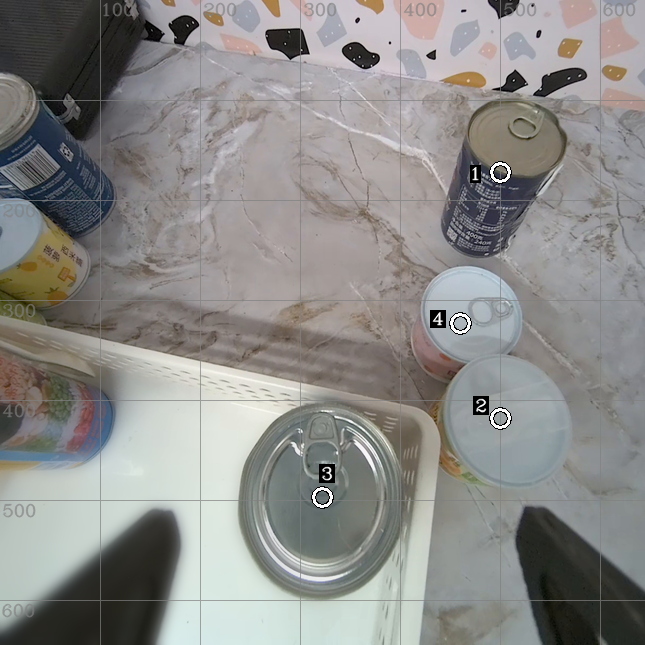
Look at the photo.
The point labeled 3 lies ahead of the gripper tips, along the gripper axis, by 6.7 centimeters.
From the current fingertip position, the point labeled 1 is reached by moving 10.8 centimeters to the right, 6.0 centimeters up and 22.2 centimeters forward.
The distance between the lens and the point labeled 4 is 27.1 centimeters.
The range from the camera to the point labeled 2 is 22.1 centimeters.
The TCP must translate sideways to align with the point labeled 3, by 1.6 centimeters to the left.
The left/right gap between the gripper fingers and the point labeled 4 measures 8.1 centimeters to the right.
